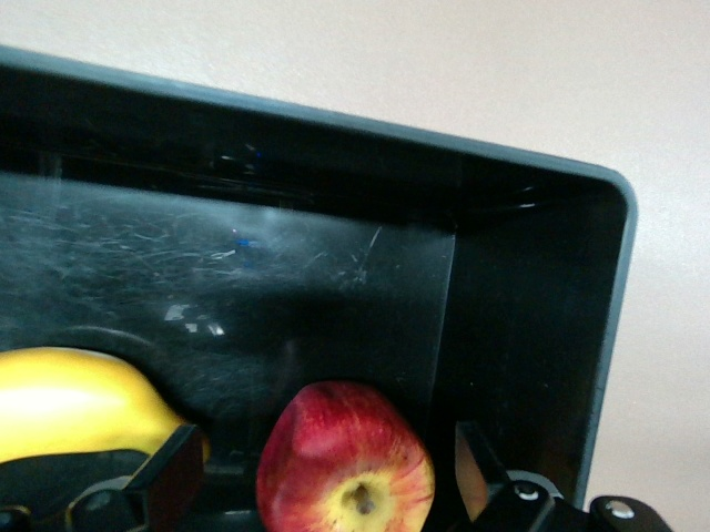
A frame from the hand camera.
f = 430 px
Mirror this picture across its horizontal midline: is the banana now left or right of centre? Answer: Left
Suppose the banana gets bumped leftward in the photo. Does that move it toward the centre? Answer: No
